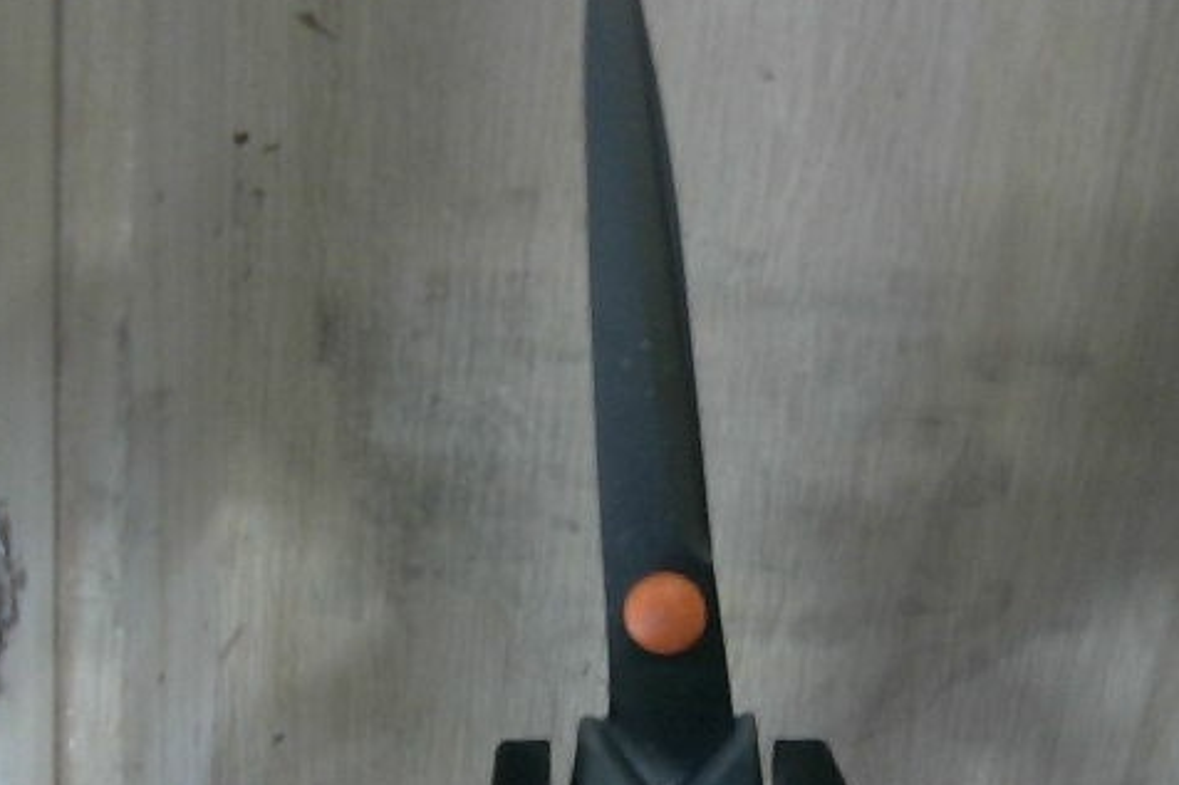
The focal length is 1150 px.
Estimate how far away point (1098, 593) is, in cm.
18.5
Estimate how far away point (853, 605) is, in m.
0.19
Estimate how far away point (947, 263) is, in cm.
17.5
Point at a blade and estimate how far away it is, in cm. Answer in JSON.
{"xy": [672, 716], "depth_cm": 14.3}
